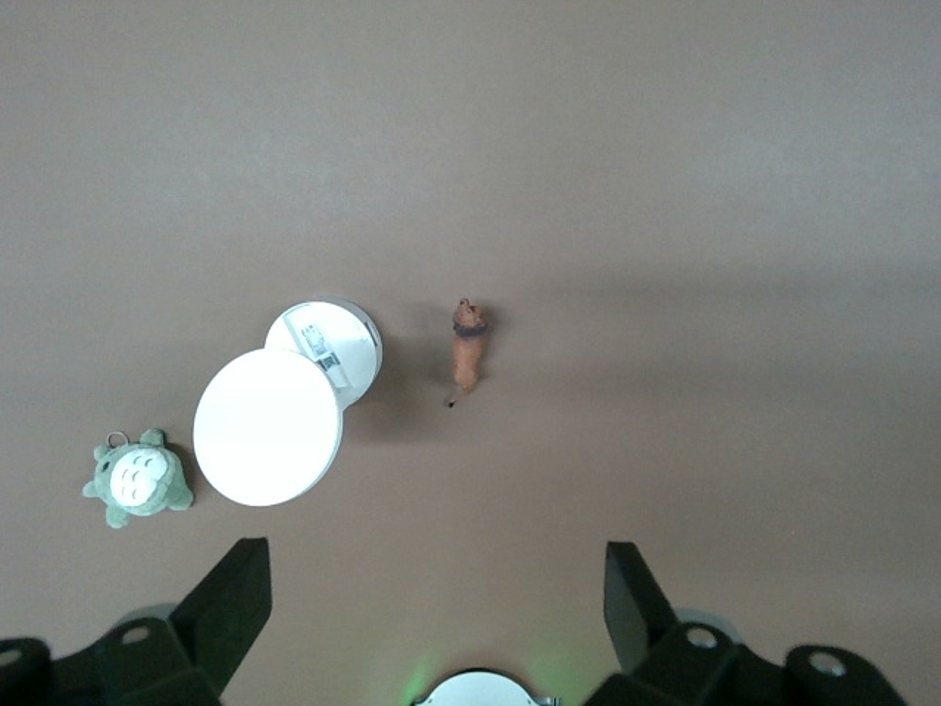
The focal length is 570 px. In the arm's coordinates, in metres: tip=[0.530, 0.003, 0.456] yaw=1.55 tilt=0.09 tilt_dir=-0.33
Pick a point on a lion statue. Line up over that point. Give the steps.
Lion statue: at (468, 343)
Where the gripper would land: (476, 350)
Error right in the image ~ -0.007 m
Error up in the image ~ 0.009 m
Image right, in the arm's axes = (cos(yaw), sin(yaw)) = (cos(1.55), sin(1.55)) = (0.021, 1.000)
Image up, in the arm's axes = (-sin(yaw), cos(yaw)) = (-1.000, 0.021)
Move = error right * image right + error up * image up = -0.007 * (0.021, 1.000) + 0.009 * (-1.000, 0.021) = (-0.009, -0.007) m
Goal = tip + move = (0.530, 0.003) + (-0.009, -0.007) = (0.521, -0.004) m
Distance to move = sqrt((-0.009)**2 + (-0.007)**2) = 0.011 m
Already lined up (within 0.02 m)? 0.011 < 0.02, so yes
